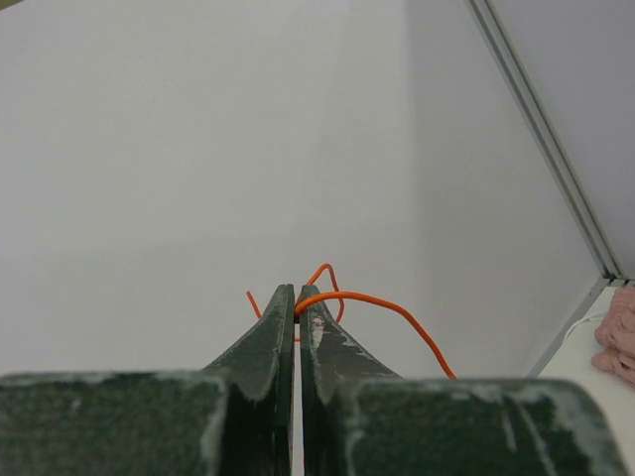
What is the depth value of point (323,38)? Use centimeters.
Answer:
The camera is 67.4 centimeters from point (323,38).
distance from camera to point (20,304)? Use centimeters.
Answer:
Estimated at 48.7 centimeters.
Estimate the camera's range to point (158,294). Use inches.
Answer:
Roughly 21.9 inches from the viewpoint.
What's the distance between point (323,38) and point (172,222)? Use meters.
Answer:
Around 0.374 meters.
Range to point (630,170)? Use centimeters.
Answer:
The depth is 79.6 centimeters.
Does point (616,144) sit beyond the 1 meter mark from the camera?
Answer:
Nope.
